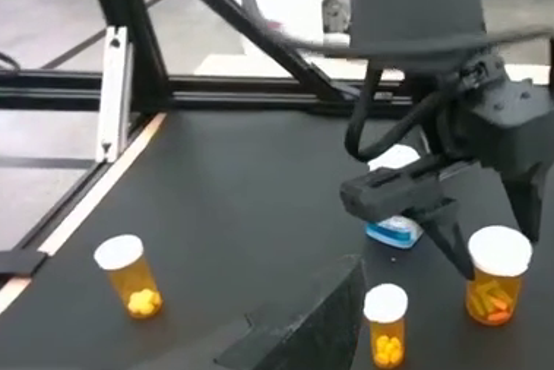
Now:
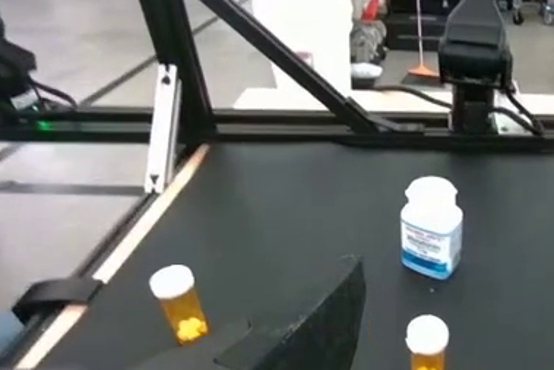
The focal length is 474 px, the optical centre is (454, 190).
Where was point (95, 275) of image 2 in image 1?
[41, 247]
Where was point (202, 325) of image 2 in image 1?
[155, 296]
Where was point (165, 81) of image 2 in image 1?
[114, 44]
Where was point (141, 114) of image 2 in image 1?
[88, 79]
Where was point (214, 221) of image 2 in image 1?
[170, 191]
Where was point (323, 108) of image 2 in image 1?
[288, 76]
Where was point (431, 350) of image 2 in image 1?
[391, 318]
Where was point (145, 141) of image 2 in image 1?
[95, 108]
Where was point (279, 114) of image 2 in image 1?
[241, 81]
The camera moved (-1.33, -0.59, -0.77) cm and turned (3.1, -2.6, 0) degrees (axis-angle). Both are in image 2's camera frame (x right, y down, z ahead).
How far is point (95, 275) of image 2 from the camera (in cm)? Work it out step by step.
In image 1: (41, 247)
Lens distortion: too large to triangulate
Depth ≈ 41.7 cm
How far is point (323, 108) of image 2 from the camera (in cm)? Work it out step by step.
In image 1: (288, 76)
Lens distortion: small
Corrected for the turn = (288, 76) rotated by (-3.1, 2.6, 0) degrees = (314, 104)
Parallax in x = 314 - 323 = -9 px, too small to triangulate
Depth ≈ 68.1 cm
